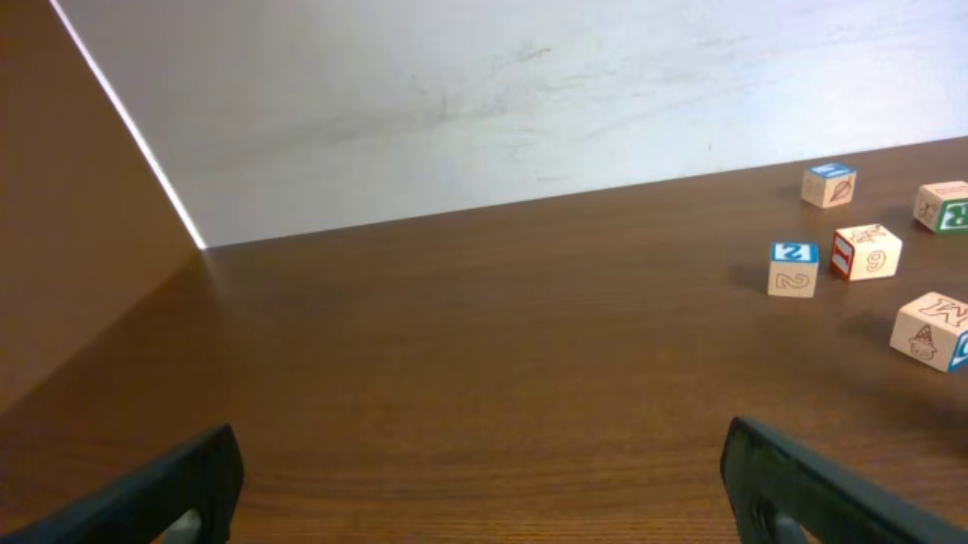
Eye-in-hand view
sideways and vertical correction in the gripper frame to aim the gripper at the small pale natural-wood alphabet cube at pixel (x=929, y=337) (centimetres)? 25.9 centimetres to the right and 8.6 centimetres down
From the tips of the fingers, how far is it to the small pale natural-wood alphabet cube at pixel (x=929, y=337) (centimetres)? around 32.0 centimetres
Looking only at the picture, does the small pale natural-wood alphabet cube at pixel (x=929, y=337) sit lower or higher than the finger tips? higher
